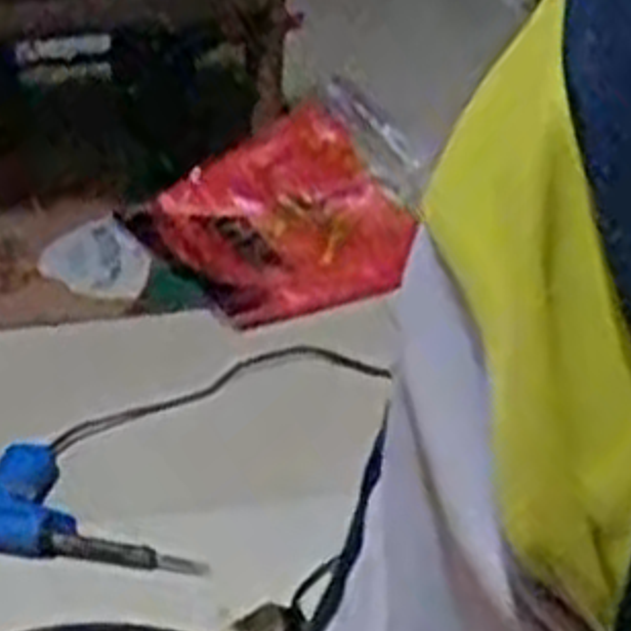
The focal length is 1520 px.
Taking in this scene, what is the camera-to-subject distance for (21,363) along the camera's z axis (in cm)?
125.2

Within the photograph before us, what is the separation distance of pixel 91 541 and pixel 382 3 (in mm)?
669

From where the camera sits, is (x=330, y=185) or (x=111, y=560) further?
(x=330, y=185)

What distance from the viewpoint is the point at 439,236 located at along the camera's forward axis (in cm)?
26.4

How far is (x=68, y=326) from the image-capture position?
130.2 cm

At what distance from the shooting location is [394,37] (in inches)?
56.35

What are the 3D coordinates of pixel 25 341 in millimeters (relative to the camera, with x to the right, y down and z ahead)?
(-243, 21, 1268)

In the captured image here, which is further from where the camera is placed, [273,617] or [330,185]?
[330,185]

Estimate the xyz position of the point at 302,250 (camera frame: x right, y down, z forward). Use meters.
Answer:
(-0.012, -0.056, 1.327)

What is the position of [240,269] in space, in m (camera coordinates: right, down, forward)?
(-0.064, -0.039, 1.305)

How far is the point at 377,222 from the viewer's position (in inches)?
53.90

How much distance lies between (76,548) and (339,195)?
53.7cm

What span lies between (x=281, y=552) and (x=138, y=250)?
51.6cm

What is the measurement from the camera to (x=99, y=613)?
2.955 feet

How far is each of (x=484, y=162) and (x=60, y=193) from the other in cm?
133.5

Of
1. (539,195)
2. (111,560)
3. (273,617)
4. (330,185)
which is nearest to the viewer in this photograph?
(539,195)

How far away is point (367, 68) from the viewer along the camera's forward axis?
1419 millimetres

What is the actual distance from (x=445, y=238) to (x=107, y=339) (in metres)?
1.087

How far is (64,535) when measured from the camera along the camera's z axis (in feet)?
3.111

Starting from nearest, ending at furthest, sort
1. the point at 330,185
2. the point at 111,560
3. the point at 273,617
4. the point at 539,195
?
the point at 539,195 → the point at 273,617 → the point at 111,560 → the point at 330,185

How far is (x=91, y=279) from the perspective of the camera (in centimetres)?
137.0

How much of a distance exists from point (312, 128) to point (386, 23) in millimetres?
118

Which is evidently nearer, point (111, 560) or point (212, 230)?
point (111, 560)
